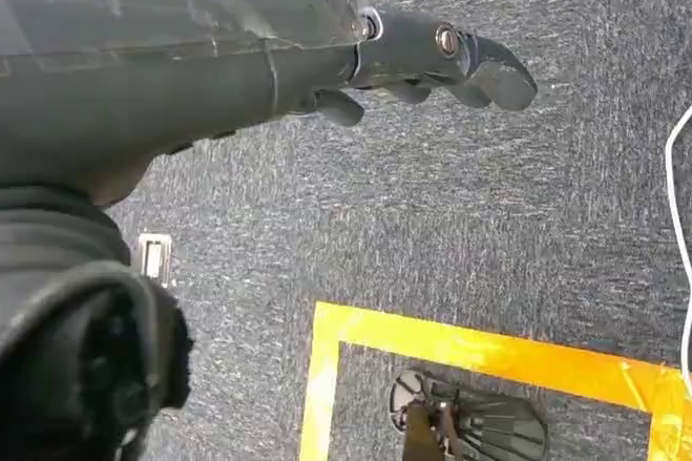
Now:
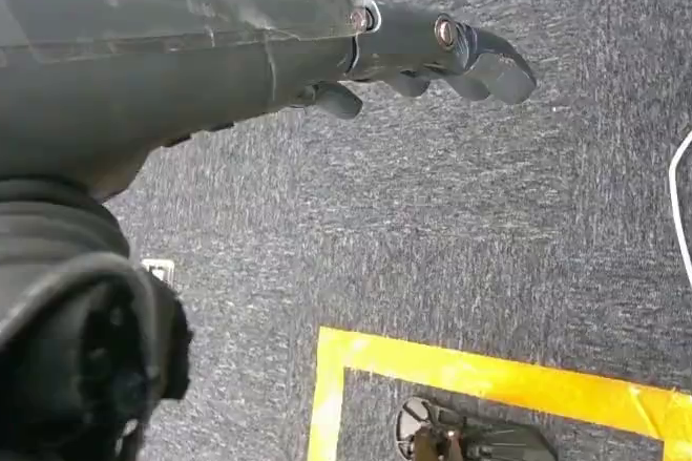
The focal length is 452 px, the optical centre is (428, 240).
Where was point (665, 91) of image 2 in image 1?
[664, 69]
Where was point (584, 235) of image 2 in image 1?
[579, 212]
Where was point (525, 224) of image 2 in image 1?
[521, 200]
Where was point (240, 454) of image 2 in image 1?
[236, 425]
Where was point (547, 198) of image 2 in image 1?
[543, 175]
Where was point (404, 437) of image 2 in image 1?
[397, 409]
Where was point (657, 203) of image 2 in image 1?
[653, 180]
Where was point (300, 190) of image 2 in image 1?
[298, 166]
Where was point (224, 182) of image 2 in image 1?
[221, 157]
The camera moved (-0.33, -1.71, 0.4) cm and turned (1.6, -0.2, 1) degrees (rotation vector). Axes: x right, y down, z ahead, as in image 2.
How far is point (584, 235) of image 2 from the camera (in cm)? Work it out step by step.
In image 1: (579, 212)
Lens distortion: small
Without the rotation = (579, 212) rotated by (-1.6, 0.2, -1) degrees = (580, 222)
Shift in y = 222 - 235 = -13 px
Pixels from centre = 222 - 240 = -18 px
Depth = (focal length · move down - pixels from centre · move ahead) / shift = (452 · (-1.71) - (-18) · 0.4) / (-13) = (-772.92 - (-7.2)) / (-13) = -765.72 / (-13) = 58.9 cm
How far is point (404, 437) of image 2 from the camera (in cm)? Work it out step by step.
In image 1: (397, 409)
Lens distortion: small
Without the rotation = (397, 409) rotated by (-1.6, 0.2, -1) degrees = (401, 424)
Shift in y = 424 - 437 = -13 px
Pixels from centre = 424 - 240 = 184 px
Depth = (focal length · move down - pixels from centre · move ahead) / shift = (452 · (-1.71) - 184 · 0.4) / (-13) = (-772.92 - 73.6) / (-13) = -846.52 / (-13) = 65.1 cm
